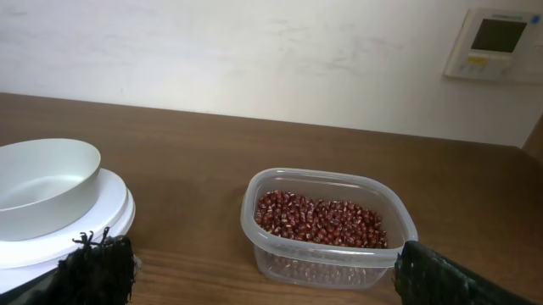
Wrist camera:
How far away does the surface at (448,13) sit from the point where this was shot? Use a full sentence. From the viewpoint of this photo, the surface at (448,13) is 50.8 cm away.
How far off is the surface at (45,285) from whoever took this picture? Use a full sentence. The camera sees the surface at (45,285) at a depth of 6.0 cm.
Does the camera see the surface at (478,172) from a shorter distance than the surface at (349,187)? No
Taking depth into account, what's the distance between the surface at (478,172) and the surface at (516,76)? Use a full sentence. The straight-line distance between the surface at (478,172) and the surface at (516,76) is 22.3 cm.
I want to know how far the surface at (516,76) is from the camera. Use a full sentence. The estimated depth of the surface at (516,76) from the camera is 55.0 cm.
Work out how far the surface at (297,61) is from the surface at (349,187). Use a full sentence. A straight line from the surface at (297,61) to the surface at (349,187) would be 33.9 cm long.
Between the surface at (297,61) and the surface at (219,273), which is at greater depth? Use a full sentence. As for the surface at (297,61) and the surface at (219,273), the farther away is the surface at (297,61).
